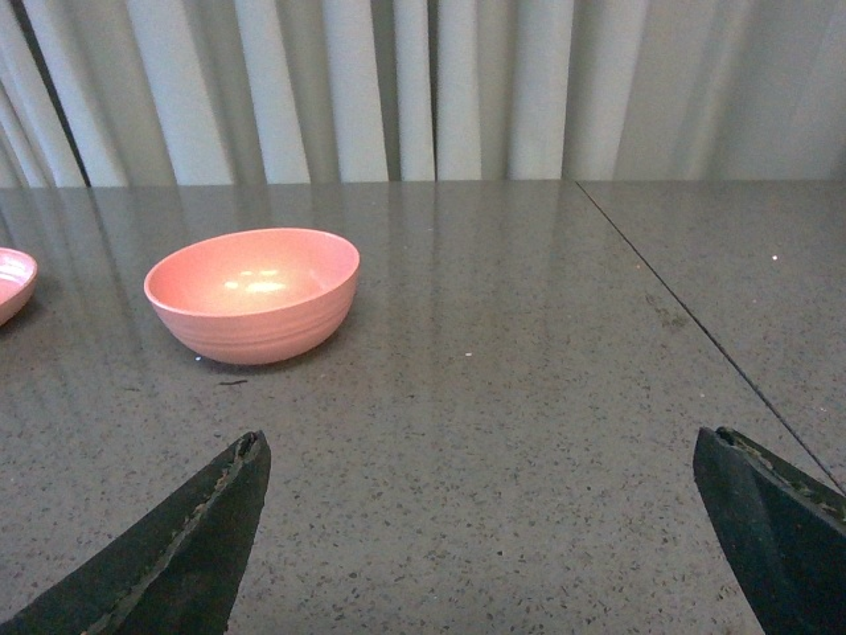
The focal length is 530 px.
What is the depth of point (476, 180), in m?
0.706
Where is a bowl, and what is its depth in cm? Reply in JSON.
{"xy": [257, 296], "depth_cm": 40.2}
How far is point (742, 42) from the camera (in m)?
0.665
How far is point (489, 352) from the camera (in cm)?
35.8
